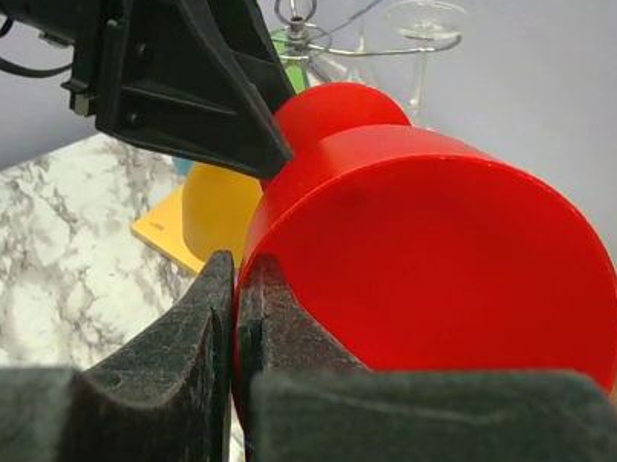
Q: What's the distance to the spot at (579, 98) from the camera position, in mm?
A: About 668 millimeters
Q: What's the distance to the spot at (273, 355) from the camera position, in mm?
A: About 84 millimeters
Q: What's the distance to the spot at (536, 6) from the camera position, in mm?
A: About 657 millimeters
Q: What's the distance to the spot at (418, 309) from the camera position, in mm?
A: About 180 millimeters
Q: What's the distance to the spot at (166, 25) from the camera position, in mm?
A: About 232 millimeters
